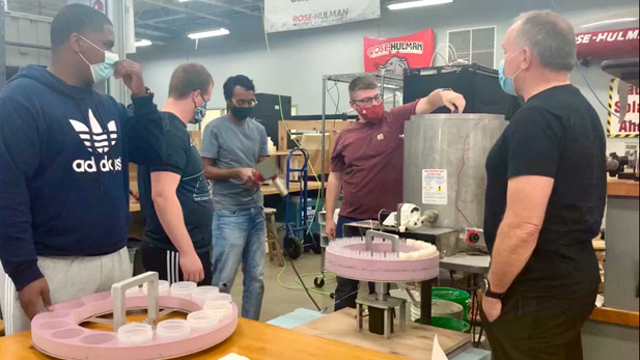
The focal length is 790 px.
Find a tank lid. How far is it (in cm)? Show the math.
Location: (460, 117)
Edge pixels: (411, 117), (503, 117)
Apparent size = 503 - 411 = 92 px
Physical size ≈ 54.8 cm
Distance from the camera = focal length × physical size / apparent size = 790 × 54.8 / 92 = 470.6 cm
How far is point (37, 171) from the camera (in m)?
4.062
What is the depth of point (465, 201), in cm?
468.9
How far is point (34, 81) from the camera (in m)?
4.102
